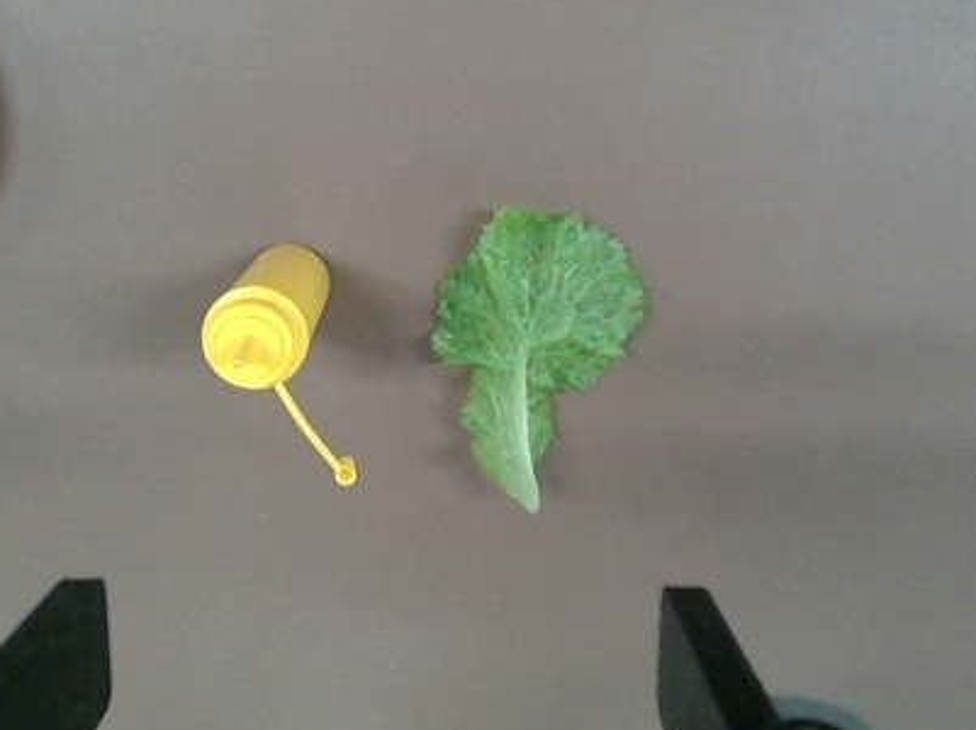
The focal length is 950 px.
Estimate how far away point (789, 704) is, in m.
0.612
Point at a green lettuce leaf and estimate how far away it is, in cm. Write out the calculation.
Position in the image: (541, 307)
Edge pixels: (469, 432), (586, 223)
Apparent span = √((586 − 469)² + (432 − 223)²) = 240 px
True span ≈ 14.0 cm
Distance = focal length × true span / apparent span = 950 × 14.0 / 240 = 55.4 cm
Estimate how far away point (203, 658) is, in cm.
60.0
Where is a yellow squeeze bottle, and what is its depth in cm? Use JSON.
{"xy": [261, 322], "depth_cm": 41.0}
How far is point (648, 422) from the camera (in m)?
0.577
